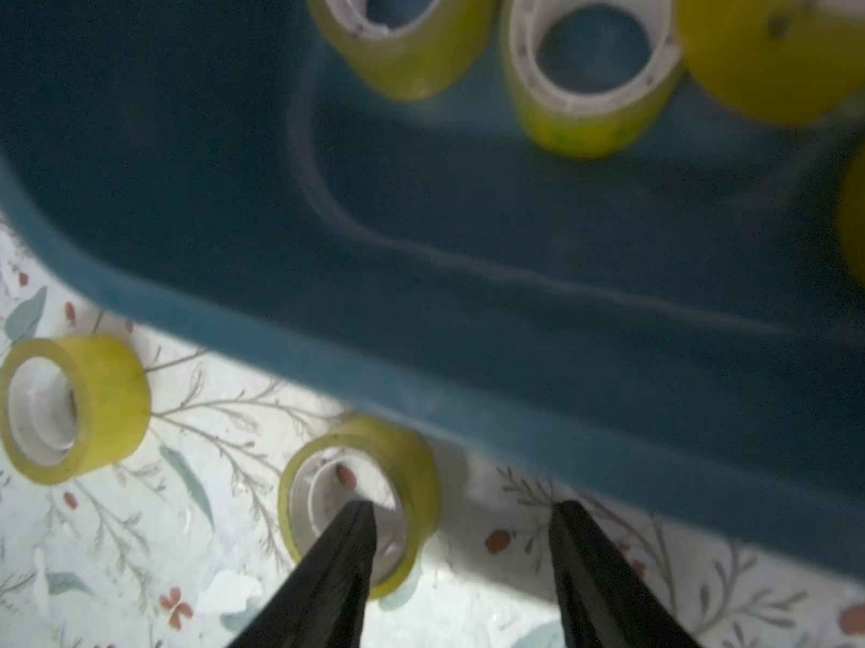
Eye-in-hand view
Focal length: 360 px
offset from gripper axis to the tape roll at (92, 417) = Left 123 mm and up 6 mm.
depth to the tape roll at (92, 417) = 121 mm.
